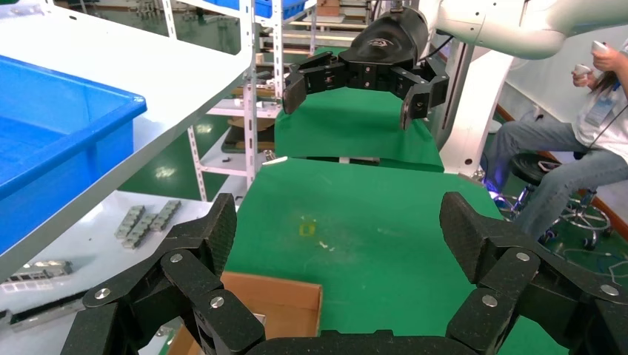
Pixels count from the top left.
point [449, 109] range from camera:
1.82 m
seated person pixel:
[585, 140]
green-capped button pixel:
Not in the image
Euclidean point [599, 144]–point [475, 101]:
0.63 m
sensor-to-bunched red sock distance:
Not in the image
